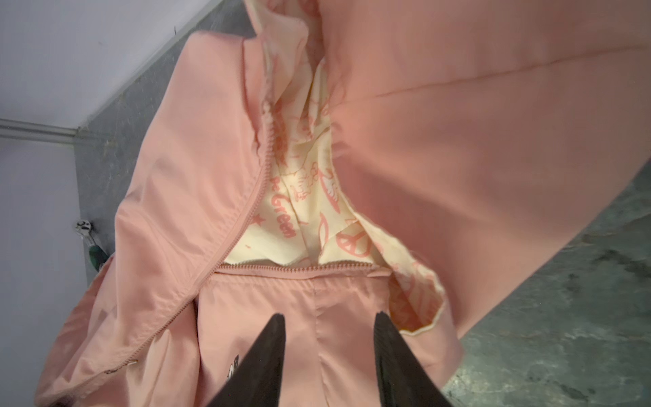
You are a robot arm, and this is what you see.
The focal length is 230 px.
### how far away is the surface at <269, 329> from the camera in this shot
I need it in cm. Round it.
9 cm

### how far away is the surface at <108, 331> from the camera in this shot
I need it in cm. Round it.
26 cm

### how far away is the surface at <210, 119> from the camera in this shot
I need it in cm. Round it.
18 cm

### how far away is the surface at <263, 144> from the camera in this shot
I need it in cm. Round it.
14 cm

